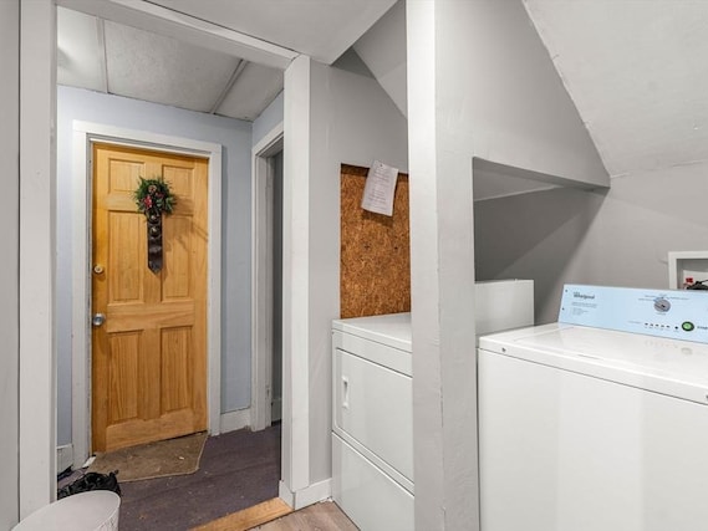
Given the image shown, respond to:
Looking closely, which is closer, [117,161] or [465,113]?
[465,113]

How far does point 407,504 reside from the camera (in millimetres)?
1315

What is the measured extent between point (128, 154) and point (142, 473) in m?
2.11

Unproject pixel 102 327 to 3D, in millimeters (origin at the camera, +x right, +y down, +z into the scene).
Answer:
(-1726, 428, 2411)

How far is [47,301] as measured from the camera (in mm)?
1281

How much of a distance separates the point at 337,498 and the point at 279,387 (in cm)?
133

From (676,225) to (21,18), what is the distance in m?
2.61

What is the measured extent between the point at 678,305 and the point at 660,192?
0.70 metres

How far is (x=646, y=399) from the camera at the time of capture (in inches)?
30.5

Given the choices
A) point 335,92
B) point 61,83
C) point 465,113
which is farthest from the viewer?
point 61,83

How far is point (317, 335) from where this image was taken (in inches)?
70.6

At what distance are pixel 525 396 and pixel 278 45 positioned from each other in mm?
1813

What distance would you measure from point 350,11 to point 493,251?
1.50 metres

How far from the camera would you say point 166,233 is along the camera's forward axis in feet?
8.49

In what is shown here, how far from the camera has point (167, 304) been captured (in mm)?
2612

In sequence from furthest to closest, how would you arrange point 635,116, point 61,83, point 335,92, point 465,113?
point 61,83 → point 335,92 → point 635,116 → point 465,113

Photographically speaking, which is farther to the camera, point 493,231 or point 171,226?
point 171,226

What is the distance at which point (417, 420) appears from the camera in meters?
1.15

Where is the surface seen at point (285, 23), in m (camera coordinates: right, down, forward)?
(-0.30, -1.06, 1.53)

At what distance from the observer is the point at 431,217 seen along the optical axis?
42.5 inches

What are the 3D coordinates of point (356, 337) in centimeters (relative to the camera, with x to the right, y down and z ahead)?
(1, 33, 162)

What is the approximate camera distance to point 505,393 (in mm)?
1067

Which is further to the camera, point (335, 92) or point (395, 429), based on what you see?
point (335, 92)
